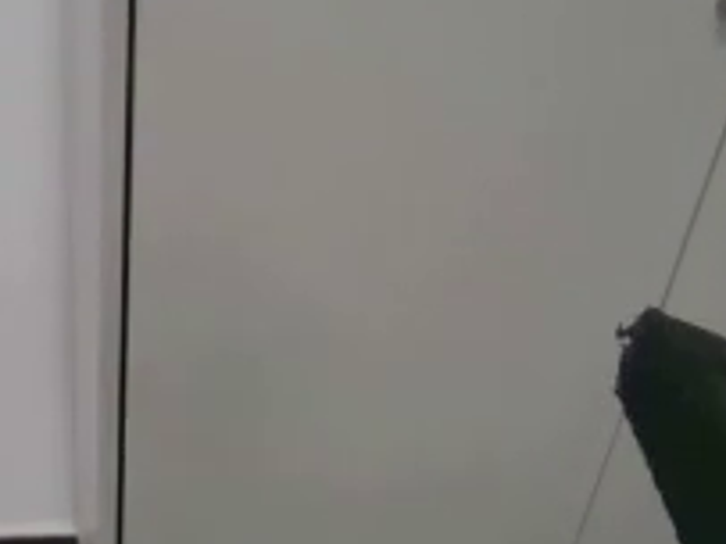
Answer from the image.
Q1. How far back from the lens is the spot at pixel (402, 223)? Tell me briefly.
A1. Looking through the camera, the spot at pixel (402, 223) is about 45.4 cm away.

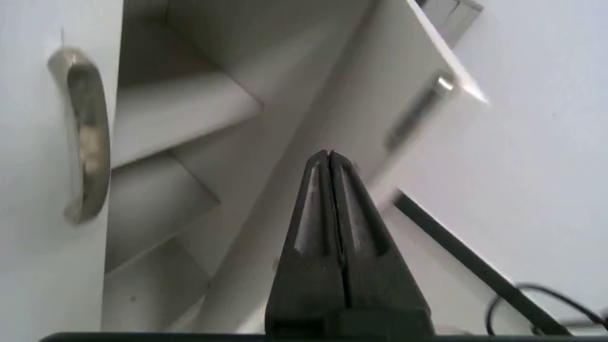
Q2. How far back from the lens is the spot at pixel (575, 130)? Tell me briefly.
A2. Looking through the camera, the spot at pixel (575, 130) is about 90.9 cm away.

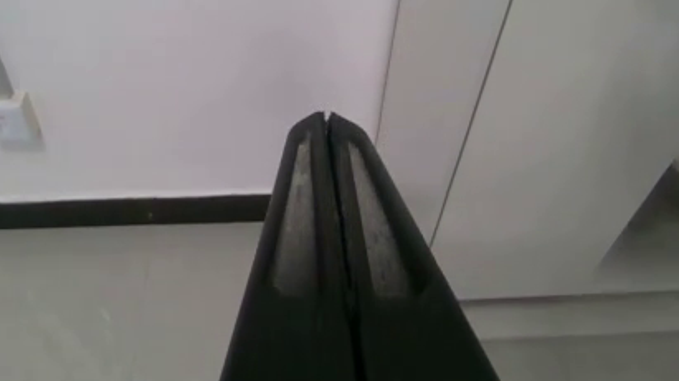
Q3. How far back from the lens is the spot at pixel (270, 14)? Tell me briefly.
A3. Looking through the camera, the spot at pixel (270, 14) is about 63.0 cm away.

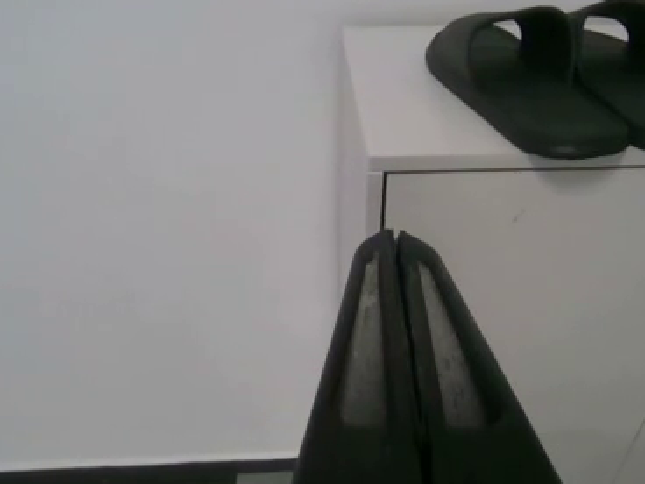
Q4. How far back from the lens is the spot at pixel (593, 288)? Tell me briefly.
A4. Looking through the camera, the spot at pixel (593, 288) is about 34.7 cm away.

